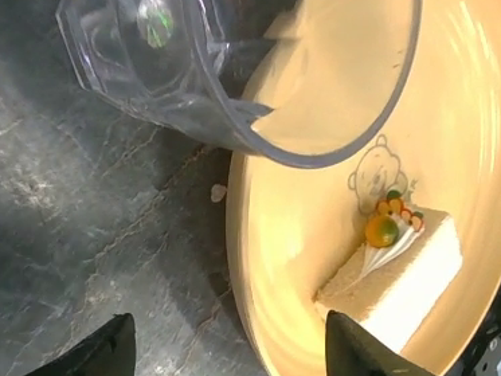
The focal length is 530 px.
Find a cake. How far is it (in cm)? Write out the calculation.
Position in the image: (396, 275)
Edges: (359, 247), (437, 299)
Span in pixels = sqrt((437 - 359)^2 + (299 - 247)^2) = 94 px
Real span ≈ 4.1 cm
Distance = focal length * real span / span in pixels = 530 * 4.1 / 94 = 23.1 cm
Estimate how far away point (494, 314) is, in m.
0.331
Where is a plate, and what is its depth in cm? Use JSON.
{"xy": [457, 141], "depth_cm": 26.0}
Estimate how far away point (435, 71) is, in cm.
23.4
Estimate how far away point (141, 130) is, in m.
0.160
